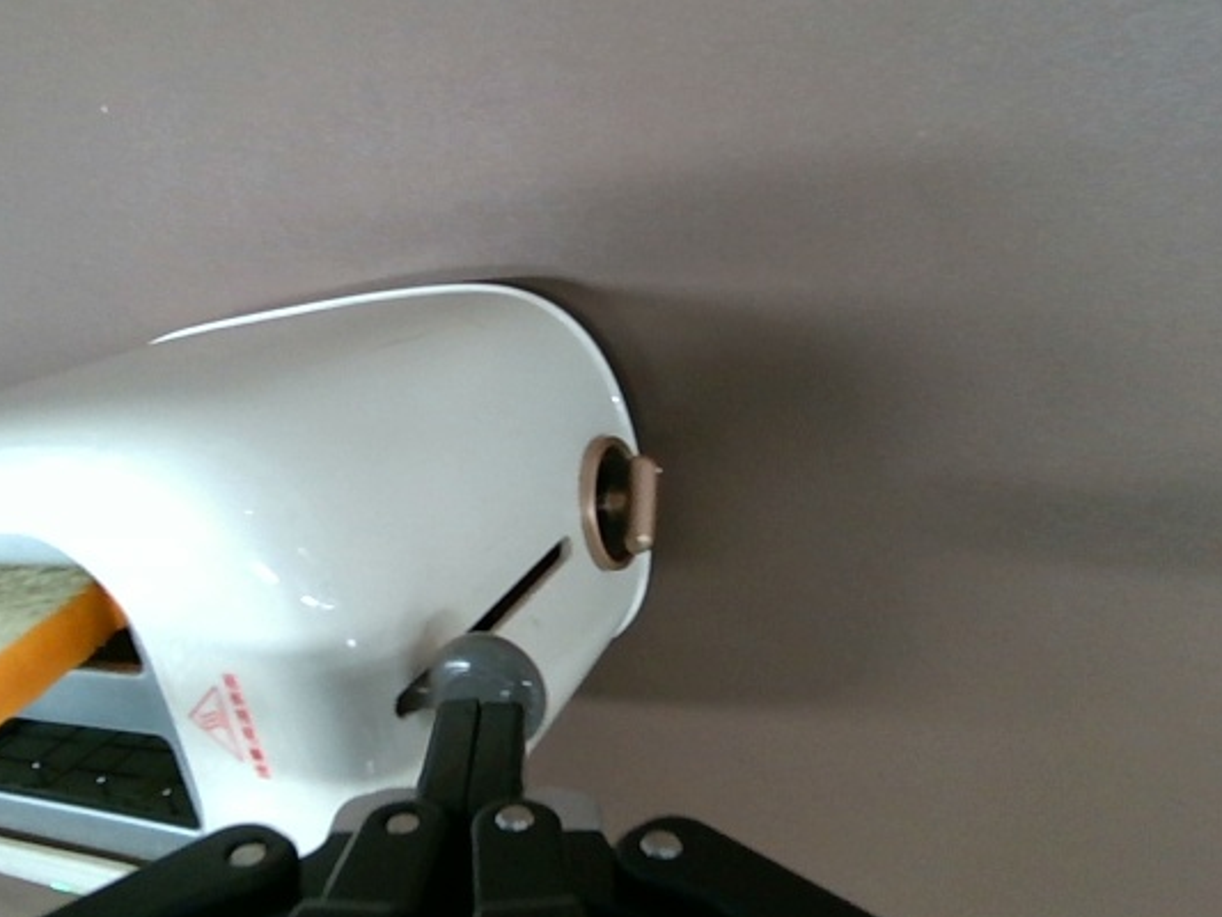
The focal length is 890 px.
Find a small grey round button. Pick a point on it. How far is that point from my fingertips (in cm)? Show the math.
Where the fingertips would meet: pixel (491, 743), depth ≈ 15.5 cm
Small grey round button: pixel (482, 670), depth ≈ 16.4 cm
Ahead = object depth - fingertip depth = 16.4 - 15.5 = 0.9 cm
Right of the fingertips ≈ -0.2 cm
Down from the fingertips ≈ -1.1 cm
Distance = sqrt(ahead^2 + right^2 + down^2) = sqrt(0.9^2 + (-0.2)^2 + (-1.1)^2) = 1.4 cm
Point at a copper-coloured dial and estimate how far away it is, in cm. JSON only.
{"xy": [617, 503], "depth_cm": 25.8}
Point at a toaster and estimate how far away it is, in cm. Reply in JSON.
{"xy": [354, 461], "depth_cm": 18.7}
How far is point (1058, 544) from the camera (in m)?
0.253
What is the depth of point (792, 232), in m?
0.256
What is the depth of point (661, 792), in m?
0.342
